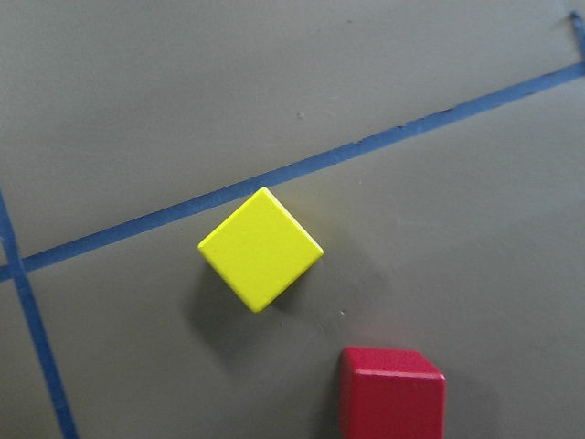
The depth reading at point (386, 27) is twenty-eight centimetres.
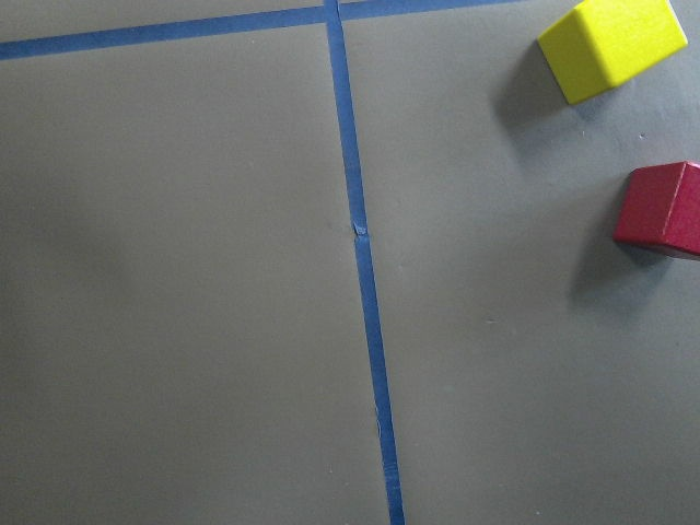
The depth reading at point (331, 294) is thirty-two centimetres.
